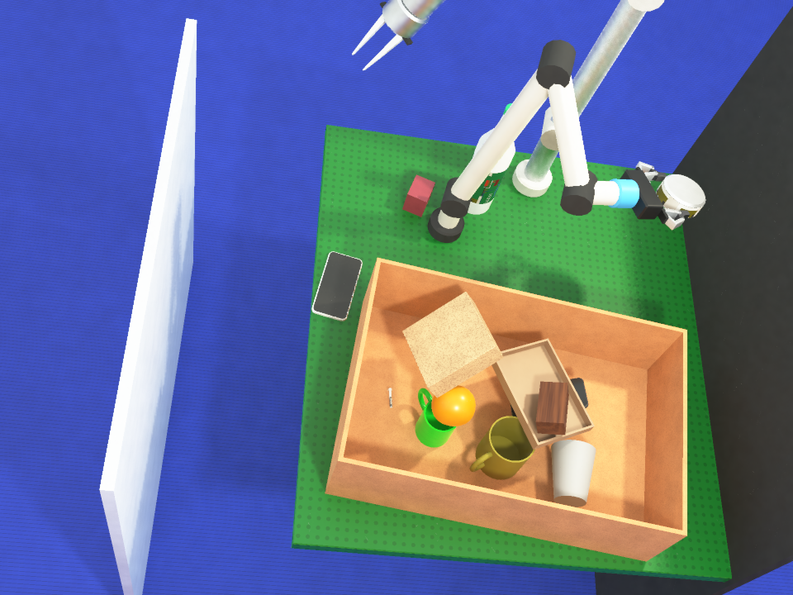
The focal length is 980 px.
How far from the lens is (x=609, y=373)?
6.455 feet

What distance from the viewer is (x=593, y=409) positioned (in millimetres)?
1920

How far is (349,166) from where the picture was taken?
2101mm

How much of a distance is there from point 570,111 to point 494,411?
592mm

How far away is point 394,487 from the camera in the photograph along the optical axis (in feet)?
5.456

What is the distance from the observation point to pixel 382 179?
2100 millimetres

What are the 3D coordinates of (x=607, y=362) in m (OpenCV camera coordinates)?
(0.426, 0.131, 1.979)

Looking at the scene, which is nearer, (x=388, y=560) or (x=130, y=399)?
(x=130, y=399)

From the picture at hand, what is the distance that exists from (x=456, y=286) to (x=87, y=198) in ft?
4.396

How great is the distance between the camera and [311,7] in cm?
322.9

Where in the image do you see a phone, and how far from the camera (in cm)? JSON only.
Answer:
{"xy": [337, 286], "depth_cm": 194.2}

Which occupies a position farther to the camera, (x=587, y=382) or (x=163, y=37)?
(x=163, y=37)

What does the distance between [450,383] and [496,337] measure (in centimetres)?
28.8

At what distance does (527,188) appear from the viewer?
2127mm

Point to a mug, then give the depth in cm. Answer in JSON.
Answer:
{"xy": [507, 445], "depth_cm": 184.4}

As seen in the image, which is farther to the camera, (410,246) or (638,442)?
(410,246)

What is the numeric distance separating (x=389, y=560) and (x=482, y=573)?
0.768 feet

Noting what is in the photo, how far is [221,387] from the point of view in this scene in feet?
8.273

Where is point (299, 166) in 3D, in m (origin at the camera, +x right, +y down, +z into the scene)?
(-0.287, -0.388, 2.907)
